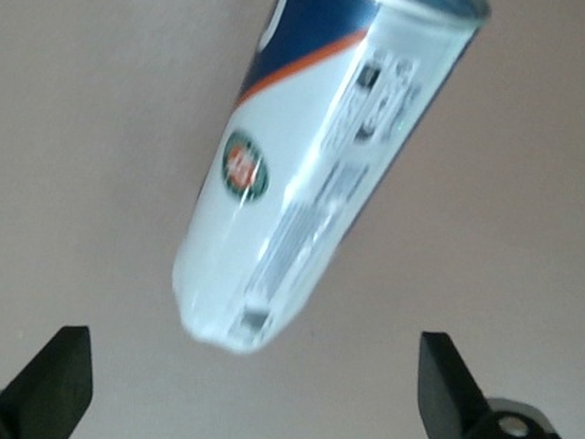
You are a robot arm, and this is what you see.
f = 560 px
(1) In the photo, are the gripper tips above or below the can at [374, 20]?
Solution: In the photo, the gripper tips are below the can at [374, 20].
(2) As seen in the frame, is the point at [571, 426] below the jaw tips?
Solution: Yes.
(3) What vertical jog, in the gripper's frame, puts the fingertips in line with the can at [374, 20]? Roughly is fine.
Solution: 103 millimeters up in the wrist view.
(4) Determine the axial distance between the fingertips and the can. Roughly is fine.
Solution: That'd be 23 millimeters.
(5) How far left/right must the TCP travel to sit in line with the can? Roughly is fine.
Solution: My estimate is 37 millimeters to the right.
